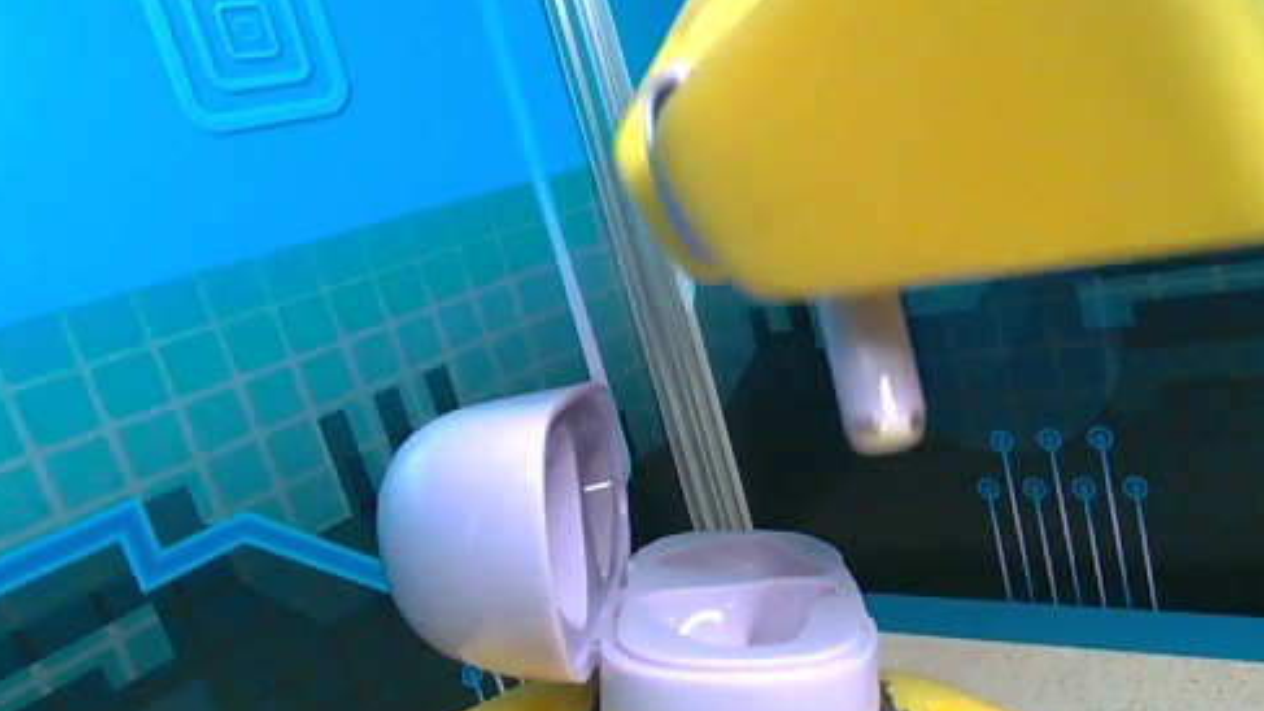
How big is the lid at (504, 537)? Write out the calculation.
Physical size ≈ 1.9 cm
Edge pixels: (504, 400), (504, 673)
Size in the image = 673 − 400 = 273 px
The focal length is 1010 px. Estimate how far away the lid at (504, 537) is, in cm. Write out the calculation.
Depth = focal length × physical size ÷ size in the image = 1010 × 1.9 ÷ 273 = 7.0 cm
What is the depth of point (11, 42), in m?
0.514
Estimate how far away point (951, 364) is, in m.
0.758
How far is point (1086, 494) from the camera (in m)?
0.732
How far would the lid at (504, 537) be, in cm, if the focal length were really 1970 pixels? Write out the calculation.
Depth = focal length × physical size ÷ size in the image = 1970 × 1.9 ÷ 273 = 13.7 cm
